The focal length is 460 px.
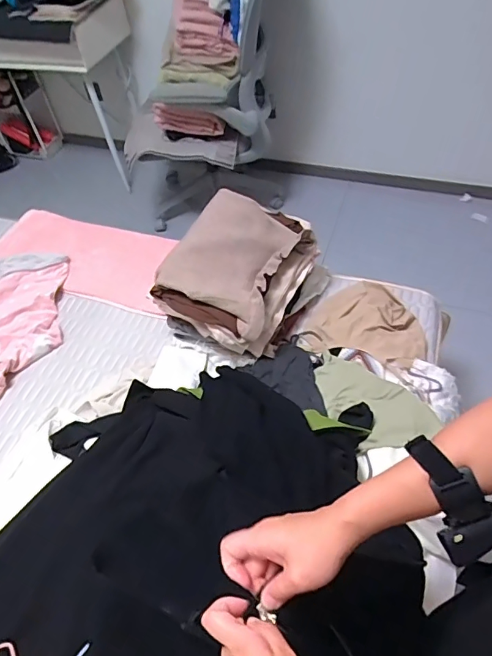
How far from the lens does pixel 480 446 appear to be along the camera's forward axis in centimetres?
37.4

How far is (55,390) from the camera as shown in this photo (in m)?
1.081

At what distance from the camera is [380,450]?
83.1 cm

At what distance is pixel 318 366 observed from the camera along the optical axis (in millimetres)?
972

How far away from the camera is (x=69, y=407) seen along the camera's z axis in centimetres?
103.9

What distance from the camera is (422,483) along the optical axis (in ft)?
1.272

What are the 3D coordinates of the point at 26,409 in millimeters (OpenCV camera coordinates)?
(-504, 187, 1053)

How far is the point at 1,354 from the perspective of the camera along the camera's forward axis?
1.108 metres

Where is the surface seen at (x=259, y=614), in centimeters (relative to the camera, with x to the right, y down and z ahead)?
(1.2, 25.8, 41.5)

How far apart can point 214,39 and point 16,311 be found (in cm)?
102.3

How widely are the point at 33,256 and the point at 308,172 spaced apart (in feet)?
4.541

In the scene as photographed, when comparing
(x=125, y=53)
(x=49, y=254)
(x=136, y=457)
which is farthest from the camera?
(x=125, y=53)

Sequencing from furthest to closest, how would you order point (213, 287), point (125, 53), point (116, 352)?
1. point (125, 53)
2. point (116, 352)
3. point (213, 287)

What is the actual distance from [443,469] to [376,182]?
2.017 m

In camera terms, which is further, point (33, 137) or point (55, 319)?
point (33, 137)

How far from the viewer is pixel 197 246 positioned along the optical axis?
39.02 inches

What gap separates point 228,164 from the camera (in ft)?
5.520

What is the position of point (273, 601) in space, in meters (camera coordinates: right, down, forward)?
(0.024, 0.244, 0.410)

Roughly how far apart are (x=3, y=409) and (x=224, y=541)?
81.7cm

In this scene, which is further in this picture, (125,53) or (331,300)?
(125,53)

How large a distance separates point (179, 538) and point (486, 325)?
148.7 cm

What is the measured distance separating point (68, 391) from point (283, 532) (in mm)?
804

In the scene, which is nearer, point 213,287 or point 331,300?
point 213,287
